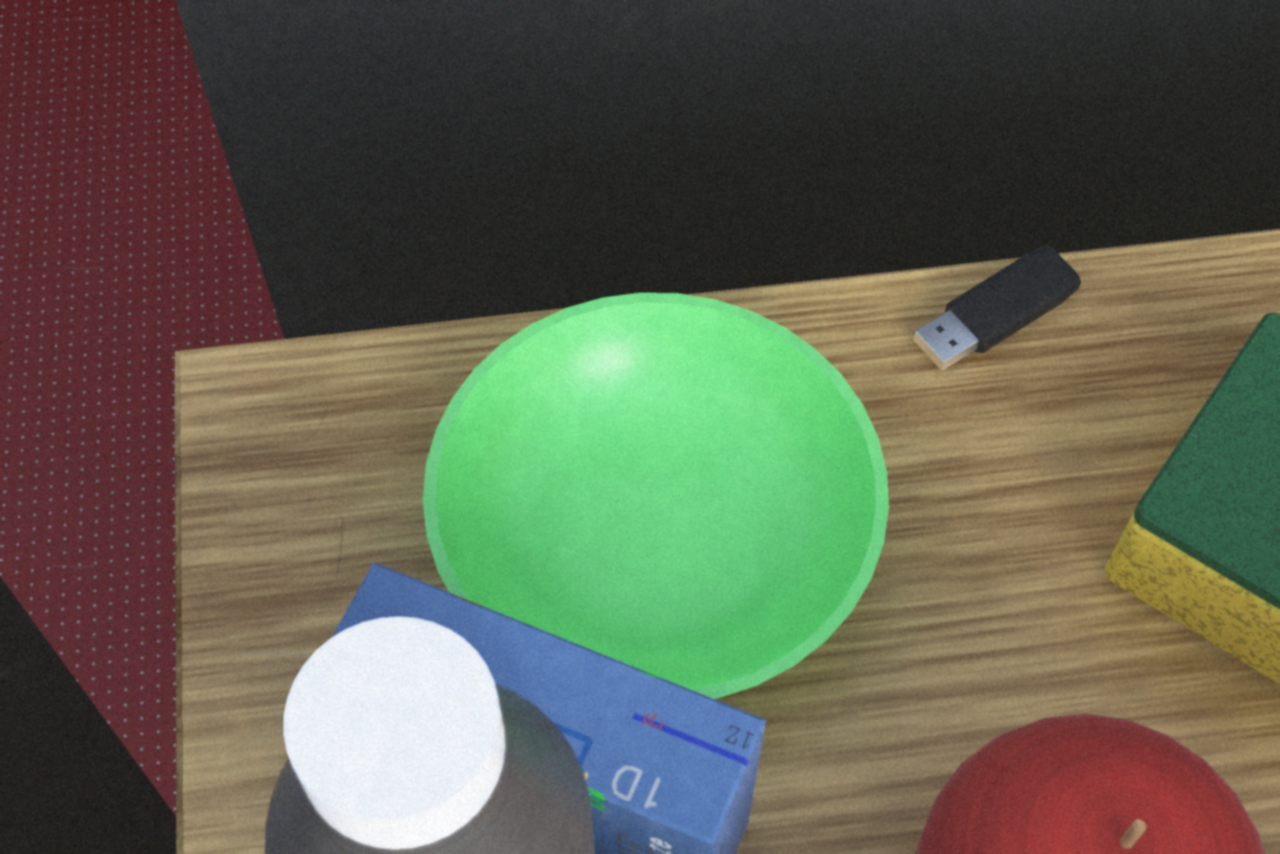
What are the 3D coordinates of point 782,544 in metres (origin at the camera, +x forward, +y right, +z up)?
(0.442, 0.035, -0.029)

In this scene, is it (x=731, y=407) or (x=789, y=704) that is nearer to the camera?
(x=789, y=704)

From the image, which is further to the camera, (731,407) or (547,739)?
(731,407)

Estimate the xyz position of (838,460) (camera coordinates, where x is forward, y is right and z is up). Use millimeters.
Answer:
(440, 49, -8)

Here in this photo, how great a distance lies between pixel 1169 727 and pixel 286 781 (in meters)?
0.228

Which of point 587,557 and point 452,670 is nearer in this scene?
point 452,670

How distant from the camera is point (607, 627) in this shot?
0.432m

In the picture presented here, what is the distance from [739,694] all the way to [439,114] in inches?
12.61

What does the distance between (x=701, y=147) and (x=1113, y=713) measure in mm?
348

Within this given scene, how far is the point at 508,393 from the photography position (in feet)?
1.469

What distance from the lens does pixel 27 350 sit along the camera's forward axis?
148.9 cm

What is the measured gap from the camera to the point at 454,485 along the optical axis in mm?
433

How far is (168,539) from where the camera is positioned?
140.2cm

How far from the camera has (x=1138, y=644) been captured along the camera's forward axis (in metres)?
0.434

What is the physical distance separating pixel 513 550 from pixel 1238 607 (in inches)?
6.75

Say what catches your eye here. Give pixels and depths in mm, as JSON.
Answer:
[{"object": "bowl", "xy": [661, 488], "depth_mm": 451}]

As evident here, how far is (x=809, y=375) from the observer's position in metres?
0.445

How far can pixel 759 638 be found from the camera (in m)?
0.423
